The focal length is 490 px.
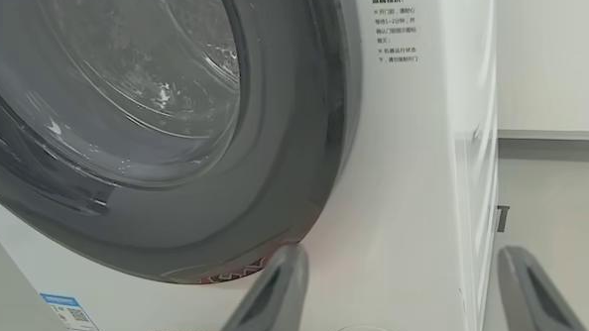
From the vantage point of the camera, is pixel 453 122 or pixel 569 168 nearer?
pixel 453 122

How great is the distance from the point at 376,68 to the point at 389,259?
0.577 ft

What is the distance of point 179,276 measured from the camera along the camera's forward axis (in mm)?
481

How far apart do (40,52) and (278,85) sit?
0.30 meters

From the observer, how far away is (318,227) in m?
0.44

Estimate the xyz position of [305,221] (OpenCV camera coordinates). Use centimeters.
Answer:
(0.9, 4.4, 38.2)

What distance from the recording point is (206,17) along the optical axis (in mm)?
417

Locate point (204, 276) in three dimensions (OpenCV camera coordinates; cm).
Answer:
(-8.3, 10.4, 46.7)

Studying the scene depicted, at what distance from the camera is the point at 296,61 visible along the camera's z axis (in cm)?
32.3

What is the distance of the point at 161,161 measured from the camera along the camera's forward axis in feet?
1.66

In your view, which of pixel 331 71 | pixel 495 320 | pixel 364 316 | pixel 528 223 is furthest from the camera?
pixel 528 223

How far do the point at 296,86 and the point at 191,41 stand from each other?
0.15 metres

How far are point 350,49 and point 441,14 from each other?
0.06 metres

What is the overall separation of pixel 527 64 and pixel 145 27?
660mm

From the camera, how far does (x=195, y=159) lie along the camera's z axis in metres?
0.47

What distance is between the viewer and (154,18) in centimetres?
44.7

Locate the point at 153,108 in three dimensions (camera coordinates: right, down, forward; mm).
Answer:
(-132, -53, 502)

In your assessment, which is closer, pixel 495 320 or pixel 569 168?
pixel 495 320

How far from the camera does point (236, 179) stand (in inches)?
15.86

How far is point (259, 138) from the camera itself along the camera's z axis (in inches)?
14.67

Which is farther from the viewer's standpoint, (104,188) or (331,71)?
(104,188)

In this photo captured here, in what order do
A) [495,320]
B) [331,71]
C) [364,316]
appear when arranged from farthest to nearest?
[495,320] > [364,316] > [331,71]

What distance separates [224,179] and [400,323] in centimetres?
22.2
